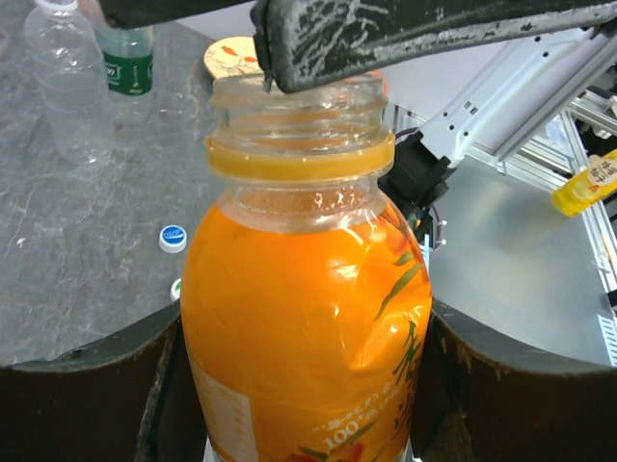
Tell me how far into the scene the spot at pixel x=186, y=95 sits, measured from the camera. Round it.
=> It's about 23 inches away.
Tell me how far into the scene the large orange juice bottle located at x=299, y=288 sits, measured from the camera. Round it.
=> It's about 3 inches away.
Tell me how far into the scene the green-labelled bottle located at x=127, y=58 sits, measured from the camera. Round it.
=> It's about 17 inches away.
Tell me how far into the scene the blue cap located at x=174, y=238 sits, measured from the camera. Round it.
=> It's about 17 inches away.
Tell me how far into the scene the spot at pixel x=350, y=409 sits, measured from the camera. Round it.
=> It's about 3 inches away.
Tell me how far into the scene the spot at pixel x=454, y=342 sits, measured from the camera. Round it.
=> It's about 3 inches away.
